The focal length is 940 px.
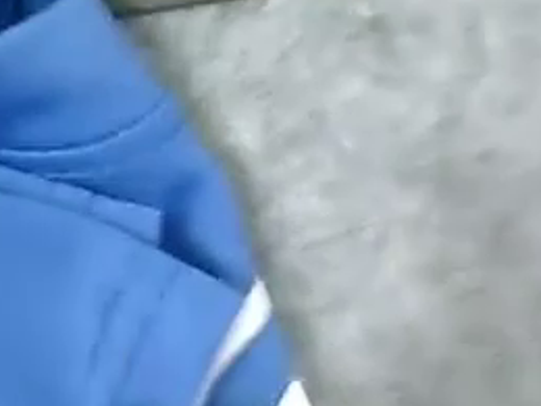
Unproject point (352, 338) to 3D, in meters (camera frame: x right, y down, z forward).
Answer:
(0.015, 0.024, 0.167)

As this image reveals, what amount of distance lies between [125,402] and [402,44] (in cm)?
7.5

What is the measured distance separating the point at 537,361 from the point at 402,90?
0.06 metres

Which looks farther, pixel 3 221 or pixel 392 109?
pixel 392 109

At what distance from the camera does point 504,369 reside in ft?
0.57

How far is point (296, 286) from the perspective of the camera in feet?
0.54

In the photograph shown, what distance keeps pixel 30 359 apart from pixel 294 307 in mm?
50

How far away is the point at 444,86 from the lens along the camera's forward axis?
0.545ft

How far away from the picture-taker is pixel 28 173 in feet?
0.45

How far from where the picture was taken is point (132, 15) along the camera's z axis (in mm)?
152

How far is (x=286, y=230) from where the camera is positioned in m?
0.16

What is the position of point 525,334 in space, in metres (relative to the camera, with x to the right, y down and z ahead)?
(0.046, 0.024, 0.175)

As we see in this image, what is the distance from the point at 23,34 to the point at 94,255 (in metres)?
0.03

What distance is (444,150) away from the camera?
6.59 inches

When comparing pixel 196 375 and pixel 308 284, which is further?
pixel 308 284

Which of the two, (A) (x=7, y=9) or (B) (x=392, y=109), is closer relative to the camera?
(A) (x=7, y=9)

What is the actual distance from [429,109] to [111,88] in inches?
2.30

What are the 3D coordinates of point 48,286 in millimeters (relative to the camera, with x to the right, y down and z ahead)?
(-32, 12, 135)

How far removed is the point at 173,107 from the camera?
13.9cm

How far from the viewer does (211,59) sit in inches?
6.14
